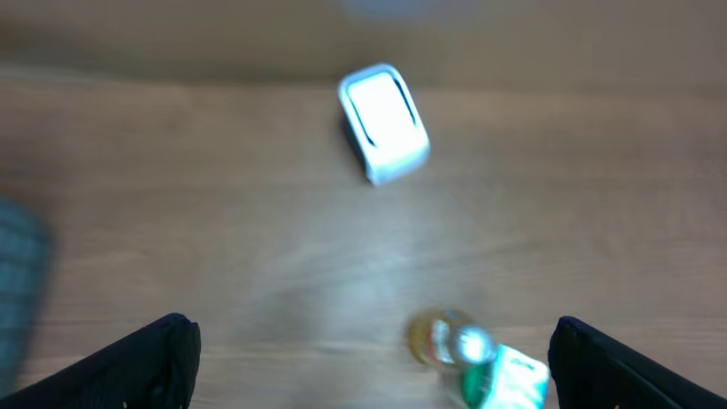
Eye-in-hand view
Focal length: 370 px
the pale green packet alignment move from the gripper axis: 14 cm right and 24 cm down.
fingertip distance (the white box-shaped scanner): 41 cm.
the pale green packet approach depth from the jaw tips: 17 cm.
